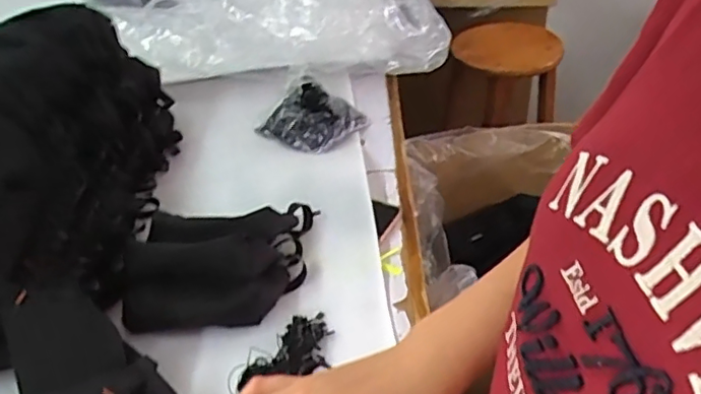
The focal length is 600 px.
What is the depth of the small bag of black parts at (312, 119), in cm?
96.5
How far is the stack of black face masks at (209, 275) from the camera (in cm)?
72.0
